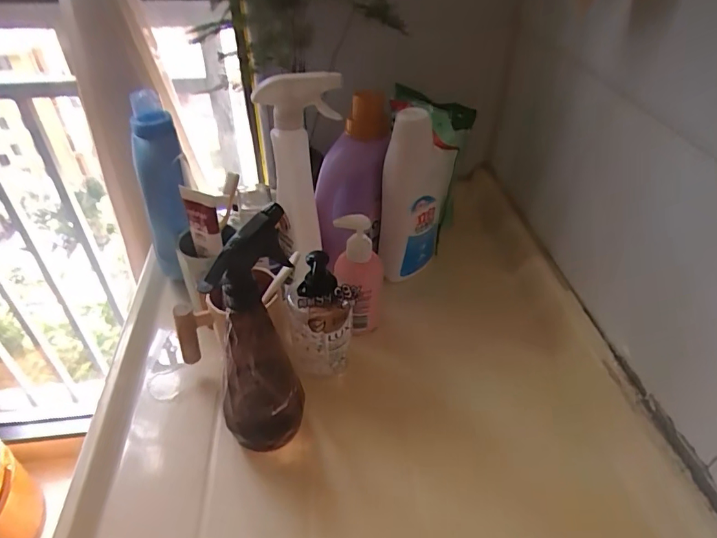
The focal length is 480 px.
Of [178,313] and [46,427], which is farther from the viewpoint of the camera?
[46,427]

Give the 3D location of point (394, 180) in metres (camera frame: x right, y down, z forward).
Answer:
(0.046, -0.114, 0.615)

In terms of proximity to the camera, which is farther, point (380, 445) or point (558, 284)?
point (558, 284)

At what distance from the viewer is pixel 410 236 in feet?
2.122

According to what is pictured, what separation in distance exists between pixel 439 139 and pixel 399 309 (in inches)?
9.33

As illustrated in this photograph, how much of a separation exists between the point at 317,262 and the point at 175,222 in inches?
9.29

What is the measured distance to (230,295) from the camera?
386 mm

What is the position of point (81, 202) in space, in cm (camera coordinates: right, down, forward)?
(-60.7, -14.7, 104.7)

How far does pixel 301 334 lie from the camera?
0.519 m

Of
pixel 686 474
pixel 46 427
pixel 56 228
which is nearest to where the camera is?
pixel 686 474

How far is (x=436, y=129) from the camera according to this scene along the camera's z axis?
2.059 ft

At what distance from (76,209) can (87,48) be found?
514 mm

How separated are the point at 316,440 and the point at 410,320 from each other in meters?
0.221

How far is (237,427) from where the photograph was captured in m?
0.480

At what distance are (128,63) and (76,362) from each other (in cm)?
95.2

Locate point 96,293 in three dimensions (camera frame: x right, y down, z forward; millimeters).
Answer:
(-663, 63, 1210)

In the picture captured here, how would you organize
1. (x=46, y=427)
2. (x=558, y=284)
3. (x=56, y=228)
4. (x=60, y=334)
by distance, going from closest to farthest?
1. (x=558, y=284)
2. (x=56, y=228)
3. (x=60, y=334)
4. (x=46, y=427)

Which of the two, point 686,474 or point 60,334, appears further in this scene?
point 60,334

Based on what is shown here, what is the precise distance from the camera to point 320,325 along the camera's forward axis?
503 millimetres

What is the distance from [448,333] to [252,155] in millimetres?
582

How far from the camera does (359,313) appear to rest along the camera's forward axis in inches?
23.34

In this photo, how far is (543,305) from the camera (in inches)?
25.46

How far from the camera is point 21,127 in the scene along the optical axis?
948mm
